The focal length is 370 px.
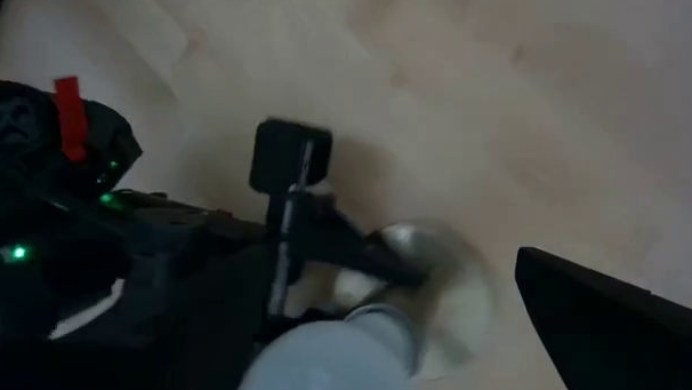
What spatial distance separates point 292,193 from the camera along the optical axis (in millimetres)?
197

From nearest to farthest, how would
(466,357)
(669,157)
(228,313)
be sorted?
(228,313) < (669,157) < (466,357)

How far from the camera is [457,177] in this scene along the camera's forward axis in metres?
0.236

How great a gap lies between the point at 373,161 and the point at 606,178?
0.454 ft

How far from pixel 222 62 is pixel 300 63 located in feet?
0.232

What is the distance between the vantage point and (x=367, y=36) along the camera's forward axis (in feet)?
0.809

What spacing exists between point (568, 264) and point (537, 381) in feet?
0.578

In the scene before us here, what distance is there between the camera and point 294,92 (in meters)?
0.270

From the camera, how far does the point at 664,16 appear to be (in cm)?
19.4

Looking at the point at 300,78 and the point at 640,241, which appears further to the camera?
the point at 300,78

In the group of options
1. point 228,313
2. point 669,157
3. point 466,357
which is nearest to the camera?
point 228,313

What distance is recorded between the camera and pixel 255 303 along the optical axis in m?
0.095

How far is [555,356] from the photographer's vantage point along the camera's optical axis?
0.087 metres

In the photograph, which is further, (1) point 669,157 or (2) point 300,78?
(2) point 300,78

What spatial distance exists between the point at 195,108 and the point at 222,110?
27 mm

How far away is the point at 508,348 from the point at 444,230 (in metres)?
0.082

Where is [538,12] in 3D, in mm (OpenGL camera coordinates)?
(112, 107, -211)

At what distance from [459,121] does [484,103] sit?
18mm

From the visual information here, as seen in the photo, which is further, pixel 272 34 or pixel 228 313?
pixel 272 34

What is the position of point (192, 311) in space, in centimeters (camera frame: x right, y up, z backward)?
(-2.8, -2.1, -6.7)

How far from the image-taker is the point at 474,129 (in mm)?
230

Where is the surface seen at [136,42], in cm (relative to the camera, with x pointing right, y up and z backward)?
(-18.4, 13.3, -32.6)

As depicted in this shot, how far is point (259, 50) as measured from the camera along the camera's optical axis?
0.278m
